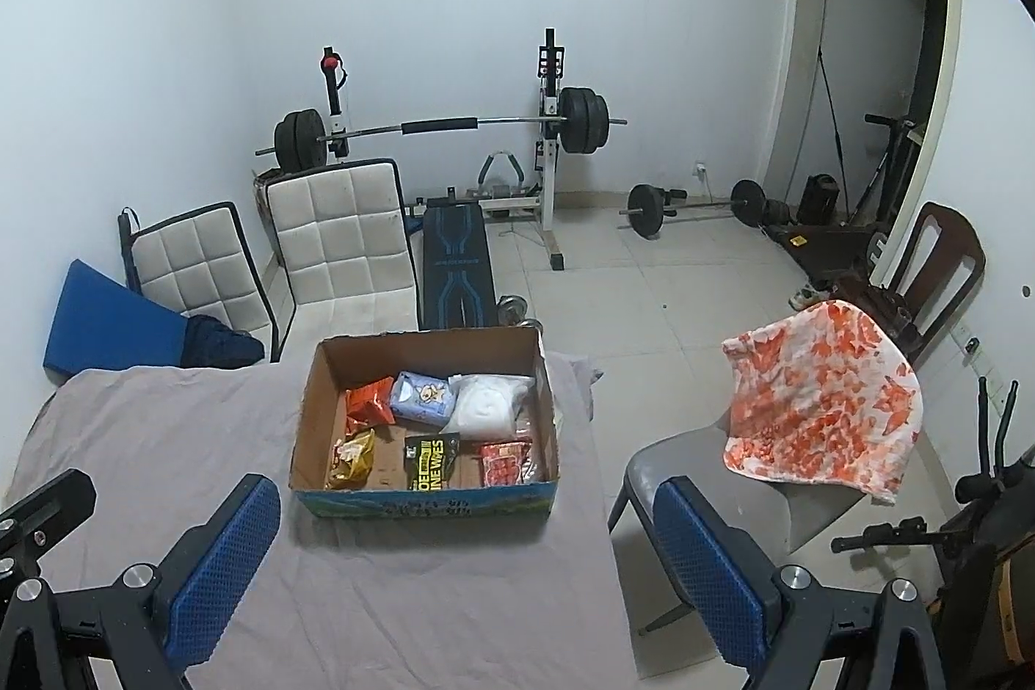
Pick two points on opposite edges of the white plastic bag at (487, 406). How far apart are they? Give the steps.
Real size ~ 10.1 cm
Edge pixels: (484, 441), (490, 375)
Size in the image = sqrt((490 - 484)**2 + (441 - 375)**2) = 66 px
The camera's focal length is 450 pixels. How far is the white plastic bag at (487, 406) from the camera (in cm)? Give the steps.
Depth = focal length * real size / size in the image = 450 * 10.1 / 66 = 68.9 cm
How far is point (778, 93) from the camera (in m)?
1.934
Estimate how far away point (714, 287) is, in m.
2.025
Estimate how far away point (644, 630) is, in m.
0.972
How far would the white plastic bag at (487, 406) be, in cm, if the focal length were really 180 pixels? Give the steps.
Depth = focal length * real size / size in the image = 180 * 10.1 / 66 = 27.5 cm
